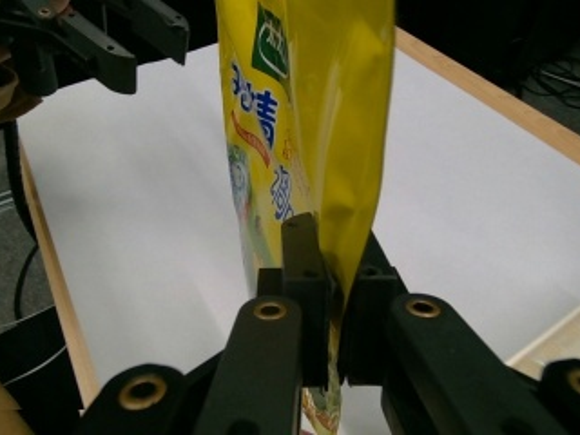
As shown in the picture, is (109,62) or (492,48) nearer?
(109,62)

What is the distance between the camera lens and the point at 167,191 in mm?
400

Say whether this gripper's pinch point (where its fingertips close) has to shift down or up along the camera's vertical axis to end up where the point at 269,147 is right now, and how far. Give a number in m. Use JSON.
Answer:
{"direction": "up", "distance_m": 0.031}

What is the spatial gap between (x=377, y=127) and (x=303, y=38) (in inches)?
0.98

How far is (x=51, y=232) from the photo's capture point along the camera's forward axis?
366 mm

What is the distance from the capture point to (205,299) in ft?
1.07

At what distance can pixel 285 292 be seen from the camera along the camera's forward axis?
3.02 inches

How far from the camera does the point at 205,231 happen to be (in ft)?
1.21

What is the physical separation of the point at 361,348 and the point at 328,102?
4.9cm

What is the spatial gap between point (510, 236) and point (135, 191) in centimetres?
36.7

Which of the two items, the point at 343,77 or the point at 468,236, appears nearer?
the point at 343,77

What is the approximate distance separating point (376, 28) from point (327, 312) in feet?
0.17

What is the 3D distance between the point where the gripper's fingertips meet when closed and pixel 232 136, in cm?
8.8

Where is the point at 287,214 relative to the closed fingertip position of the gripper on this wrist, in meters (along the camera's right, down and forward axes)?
(-0.009, -0.007, 0.019)

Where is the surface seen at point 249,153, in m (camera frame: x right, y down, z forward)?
(-0.017, -0.027, 0.167)

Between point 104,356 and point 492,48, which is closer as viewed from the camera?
point 104,356

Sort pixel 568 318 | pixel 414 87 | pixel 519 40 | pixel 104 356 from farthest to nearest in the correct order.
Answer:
pixel 519 40 → pixel 414 87 → pixel 104 356 → pixel 568 318

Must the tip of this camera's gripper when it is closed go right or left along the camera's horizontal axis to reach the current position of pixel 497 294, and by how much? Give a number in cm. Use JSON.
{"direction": "right", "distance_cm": 16.5}

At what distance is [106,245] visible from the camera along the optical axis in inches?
14.08

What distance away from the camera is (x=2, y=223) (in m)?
1.23

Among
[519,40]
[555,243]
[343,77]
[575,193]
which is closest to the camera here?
[343,77]

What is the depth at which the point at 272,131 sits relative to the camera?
0.425ft

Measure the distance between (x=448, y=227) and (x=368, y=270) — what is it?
32.1 centimetres

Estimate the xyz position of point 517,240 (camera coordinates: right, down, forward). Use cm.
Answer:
(21.0, 2.1, 36.4)

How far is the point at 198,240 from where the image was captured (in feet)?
1.19

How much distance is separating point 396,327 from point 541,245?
1.181ft

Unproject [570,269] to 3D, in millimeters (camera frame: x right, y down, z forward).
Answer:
(246, 45, 345)
